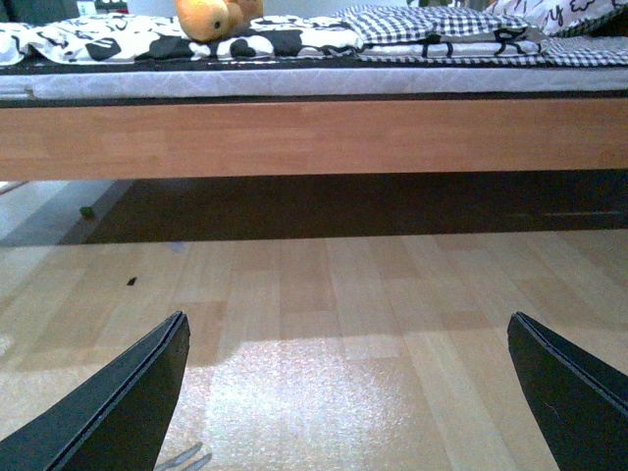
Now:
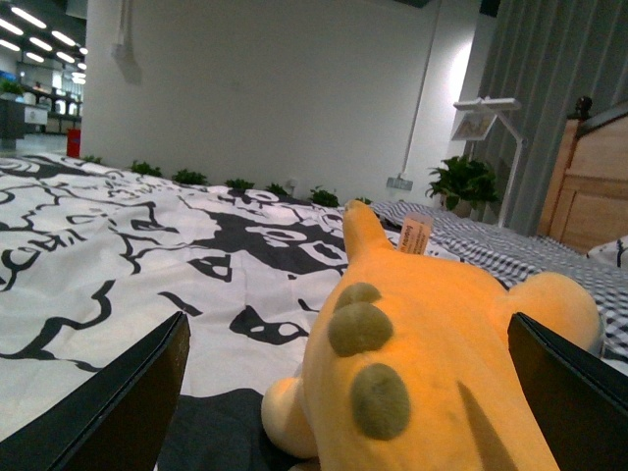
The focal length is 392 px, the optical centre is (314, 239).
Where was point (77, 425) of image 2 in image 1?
on the gripper
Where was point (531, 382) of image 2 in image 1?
on the gripper
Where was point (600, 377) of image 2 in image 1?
on the gripper
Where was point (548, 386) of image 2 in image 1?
on the gripper
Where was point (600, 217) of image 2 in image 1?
out of view
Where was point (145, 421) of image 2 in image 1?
on the gripper
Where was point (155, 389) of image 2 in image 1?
on the gripper
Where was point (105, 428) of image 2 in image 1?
on the gripper
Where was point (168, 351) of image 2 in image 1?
on the gripper
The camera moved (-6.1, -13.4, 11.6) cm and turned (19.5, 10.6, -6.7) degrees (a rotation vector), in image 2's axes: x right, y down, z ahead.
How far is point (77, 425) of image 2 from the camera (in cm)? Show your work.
In image 1: it moves with the camera, so can't triangulate
Estimated depth ~ 6.3 cm
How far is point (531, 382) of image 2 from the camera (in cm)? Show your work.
In image 1: it moves with the camera, so can't triangulate
Estimated depth ~ 9.3 cm
